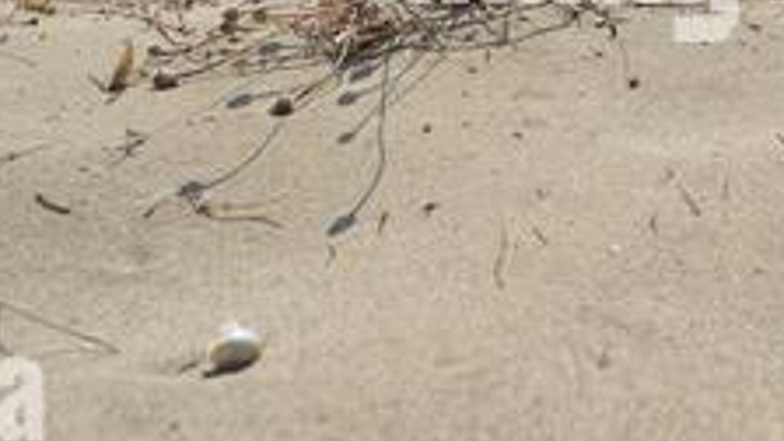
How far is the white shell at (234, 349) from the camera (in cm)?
220.3
